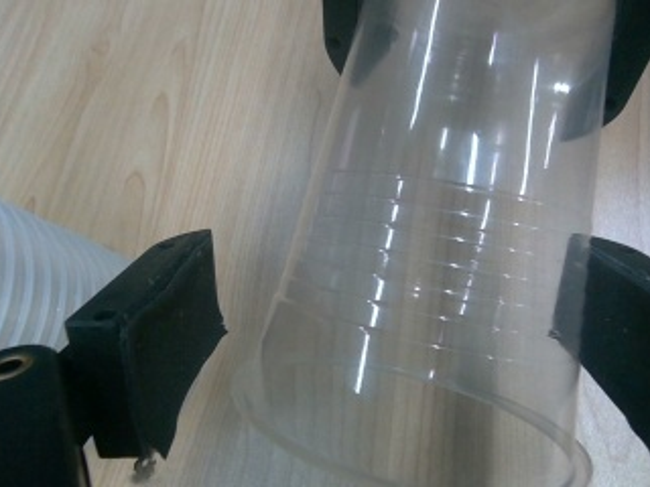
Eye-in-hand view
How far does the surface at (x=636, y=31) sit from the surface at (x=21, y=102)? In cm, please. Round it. ~33cm
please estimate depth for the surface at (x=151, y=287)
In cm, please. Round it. ~8cm
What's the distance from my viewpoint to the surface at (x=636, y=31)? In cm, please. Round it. ~7cm
